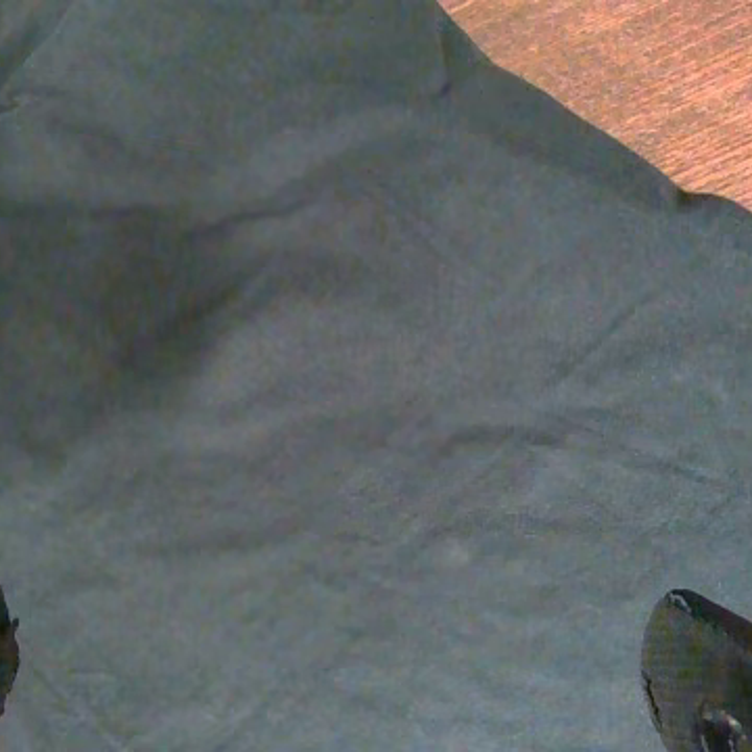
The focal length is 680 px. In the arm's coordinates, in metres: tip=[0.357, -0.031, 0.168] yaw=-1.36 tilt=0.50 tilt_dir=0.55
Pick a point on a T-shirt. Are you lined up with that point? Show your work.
T-shirt: at (205, 331)
Spot straight below the gripper: (411, 481)
Gap right in the image ≈ -0.087 m
Gap up in the image ≈ 0.062 m
Image right, in the arm's axes = (cos(yaw), sin(yaw)) = (cos(-1.36), sin(-1.36)) = (0.209, -0.978)
Image up, in the arm's axes = (-sin(yaw), cos(yaw)) = (0.978, 0.209)
Move = gap right * image right + gap up * image up = -0.087 * (0.209, -0.978) + 0.062 * (0.978, 0.209) = (0.042, 0.098) m
Goal = tip + move = (0.357, -0.031) + (0.042, 0.098) = (0.399, 0.067) m
Distance to move = sqrt(0.042^2 + 0.098^2) = 0.107 m
Lined up (within 0.02 m)? 0.107 >= 0.02, so no
